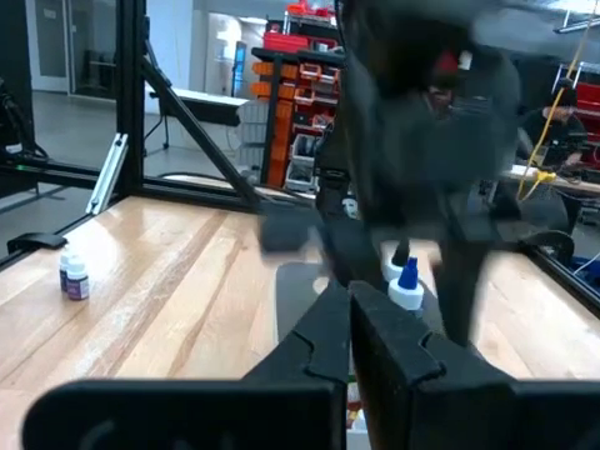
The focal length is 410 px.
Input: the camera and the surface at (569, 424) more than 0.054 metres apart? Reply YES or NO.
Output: NO
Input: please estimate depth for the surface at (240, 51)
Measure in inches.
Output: Depth: 170.1 inches.
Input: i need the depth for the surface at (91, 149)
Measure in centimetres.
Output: Somewhere near 331.3 centimetres.
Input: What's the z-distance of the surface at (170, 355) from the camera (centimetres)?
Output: The surface at (170, 355) sits about 35.3 centimetres away.
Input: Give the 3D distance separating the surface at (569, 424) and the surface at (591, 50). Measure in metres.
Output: Roughly 5.502 metres in a straight line.
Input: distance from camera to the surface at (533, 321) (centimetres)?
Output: Its depth is about 49.4 centimetres.
